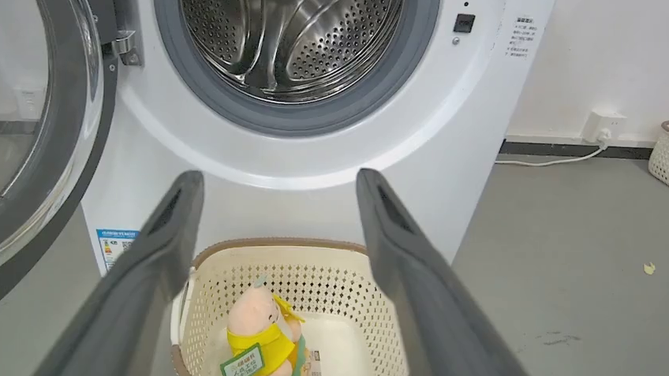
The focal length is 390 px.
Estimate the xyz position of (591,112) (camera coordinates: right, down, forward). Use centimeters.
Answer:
(75.8, -22.7, 120.6)

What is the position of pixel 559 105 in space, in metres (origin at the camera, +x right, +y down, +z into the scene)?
(0.652, -0.243, 1.179)

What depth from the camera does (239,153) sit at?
21.26 inches

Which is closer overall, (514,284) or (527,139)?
(514,284)

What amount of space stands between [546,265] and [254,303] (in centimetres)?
66.3

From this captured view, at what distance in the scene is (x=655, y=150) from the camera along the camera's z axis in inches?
48.55

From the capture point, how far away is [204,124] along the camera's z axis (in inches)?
20.03

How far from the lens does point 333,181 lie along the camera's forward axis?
0.571 m

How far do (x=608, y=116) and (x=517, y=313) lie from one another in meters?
0.782

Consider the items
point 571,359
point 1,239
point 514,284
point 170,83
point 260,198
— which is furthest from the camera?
point 514,284

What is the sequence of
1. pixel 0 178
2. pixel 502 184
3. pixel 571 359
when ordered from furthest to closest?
pixel 502 184 > pixel 571 359 > pixel 0 178

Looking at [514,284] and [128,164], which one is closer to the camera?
[128,164]

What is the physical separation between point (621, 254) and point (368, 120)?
745 mm

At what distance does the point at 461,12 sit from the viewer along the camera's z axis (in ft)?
1.541

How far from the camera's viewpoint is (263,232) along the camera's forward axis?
1.987 ft

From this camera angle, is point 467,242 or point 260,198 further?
point 467,242

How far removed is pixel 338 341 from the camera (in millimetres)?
636

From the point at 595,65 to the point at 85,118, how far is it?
50.16 inches

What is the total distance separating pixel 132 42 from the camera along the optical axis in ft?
1.394

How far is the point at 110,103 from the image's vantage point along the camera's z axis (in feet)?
1.332

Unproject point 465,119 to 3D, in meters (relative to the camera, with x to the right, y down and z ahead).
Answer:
(0.173, -0.092, 0.534)

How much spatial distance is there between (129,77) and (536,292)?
81.1cm

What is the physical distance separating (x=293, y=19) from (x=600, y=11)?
0.823 metres
